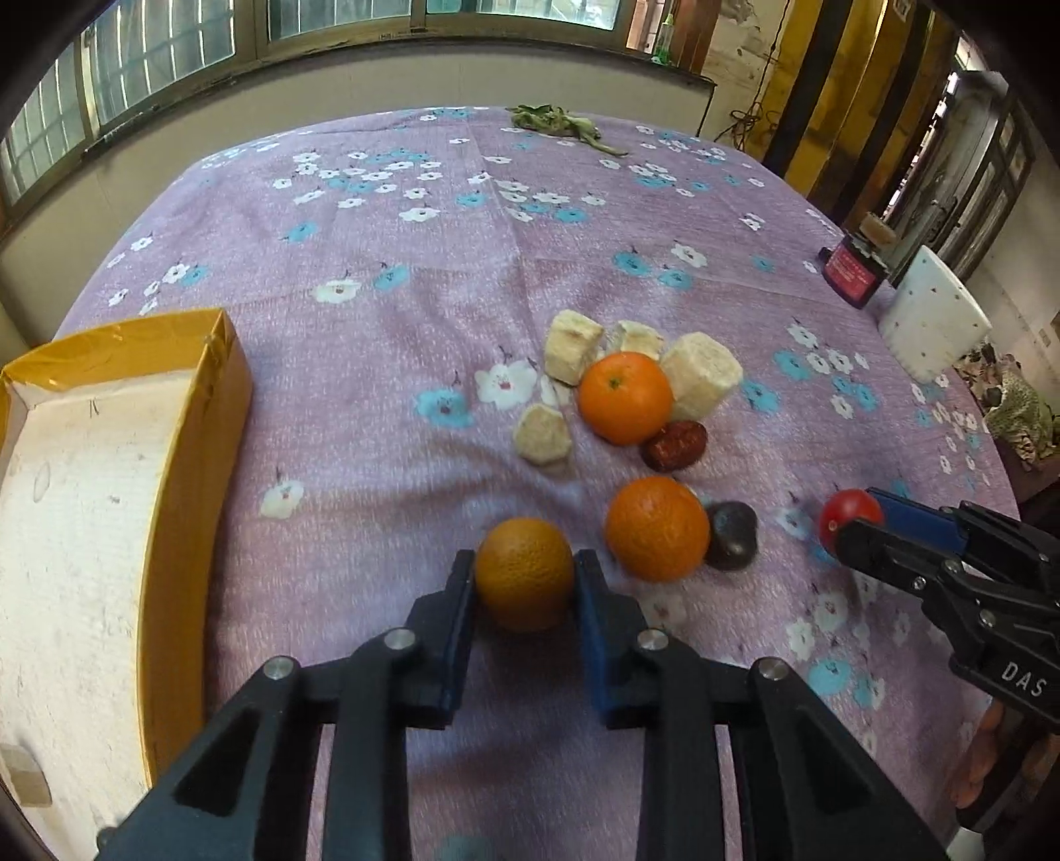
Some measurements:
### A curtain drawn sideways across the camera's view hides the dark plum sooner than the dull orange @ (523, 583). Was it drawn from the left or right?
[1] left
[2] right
[2]

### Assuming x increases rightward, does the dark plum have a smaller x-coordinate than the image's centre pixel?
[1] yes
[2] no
[2]

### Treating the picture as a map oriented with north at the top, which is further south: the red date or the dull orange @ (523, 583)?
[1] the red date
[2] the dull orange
[2]

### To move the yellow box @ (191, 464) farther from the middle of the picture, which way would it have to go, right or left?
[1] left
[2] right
[1]

